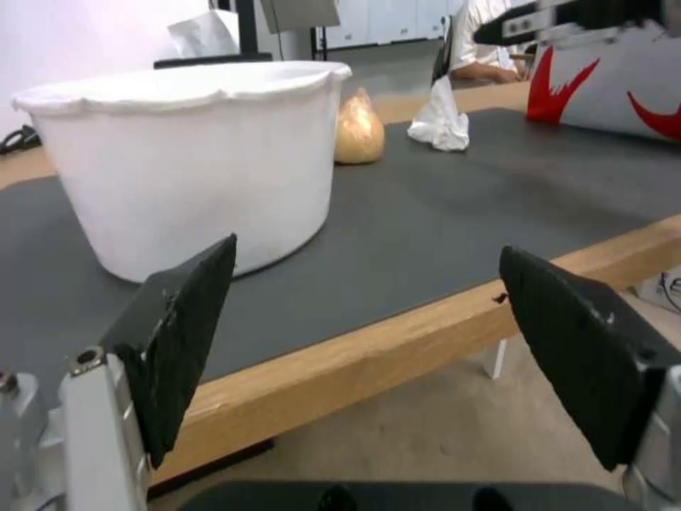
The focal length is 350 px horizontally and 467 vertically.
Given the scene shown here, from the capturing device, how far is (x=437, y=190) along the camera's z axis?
0.35 meters

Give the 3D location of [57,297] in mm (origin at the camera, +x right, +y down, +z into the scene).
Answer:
(-194, 21, 234)

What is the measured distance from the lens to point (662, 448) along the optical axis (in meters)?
0.07

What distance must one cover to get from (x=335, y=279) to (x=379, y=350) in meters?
0.06

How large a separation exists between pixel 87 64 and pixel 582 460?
56.17 inches

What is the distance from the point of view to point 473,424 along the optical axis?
1125 mm

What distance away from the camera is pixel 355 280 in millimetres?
237

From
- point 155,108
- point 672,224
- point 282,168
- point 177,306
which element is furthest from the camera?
point 672,224

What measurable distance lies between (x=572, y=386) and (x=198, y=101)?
18.0cm

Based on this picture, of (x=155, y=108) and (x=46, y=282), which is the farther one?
(x=46, y=282)

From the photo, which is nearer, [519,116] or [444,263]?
[444,263]

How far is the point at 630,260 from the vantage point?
255 millimetres

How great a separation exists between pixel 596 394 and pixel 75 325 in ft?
0.85

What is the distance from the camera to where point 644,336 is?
0.08 meters

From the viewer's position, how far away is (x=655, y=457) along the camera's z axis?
6.9 centimetres

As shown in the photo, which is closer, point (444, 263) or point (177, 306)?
point (177, 306)

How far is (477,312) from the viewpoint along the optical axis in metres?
0.21

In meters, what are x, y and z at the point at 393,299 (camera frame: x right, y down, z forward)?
(0.034, 0.021, 0.219)

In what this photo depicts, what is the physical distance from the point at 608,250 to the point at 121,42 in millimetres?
789

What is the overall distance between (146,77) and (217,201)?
0.21 m

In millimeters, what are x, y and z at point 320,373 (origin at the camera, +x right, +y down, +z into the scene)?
(-10, 48, 189)

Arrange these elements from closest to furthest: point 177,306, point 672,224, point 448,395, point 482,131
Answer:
point 177,306, point 672,224, point 482,131, point 448,395

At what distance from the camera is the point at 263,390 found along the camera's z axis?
0.18m
